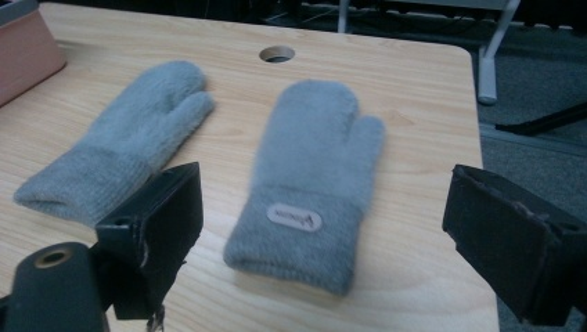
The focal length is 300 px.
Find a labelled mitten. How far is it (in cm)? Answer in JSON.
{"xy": [310, 180], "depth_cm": 22.5}
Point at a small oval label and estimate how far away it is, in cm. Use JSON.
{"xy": [294, 219], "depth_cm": 20.0}
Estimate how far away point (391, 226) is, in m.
0.23
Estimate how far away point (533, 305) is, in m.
0.06
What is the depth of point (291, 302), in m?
0.19
